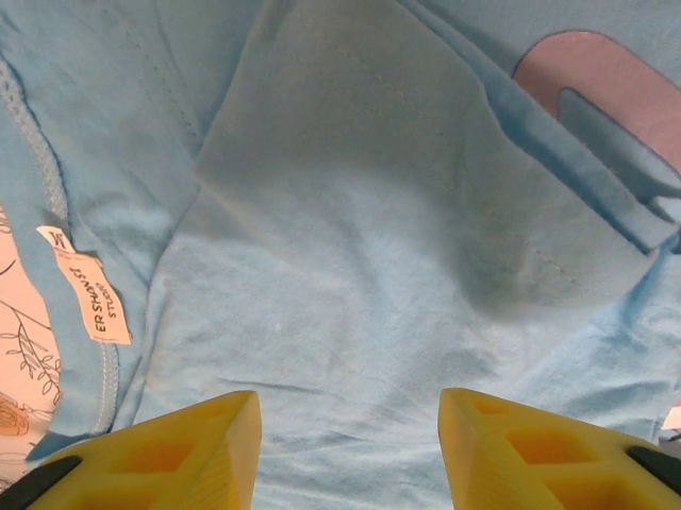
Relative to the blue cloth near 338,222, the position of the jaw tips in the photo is lower.
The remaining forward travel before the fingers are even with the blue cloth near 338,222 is 1.8 inches.
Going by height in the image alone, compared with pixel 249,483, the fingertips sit higher.
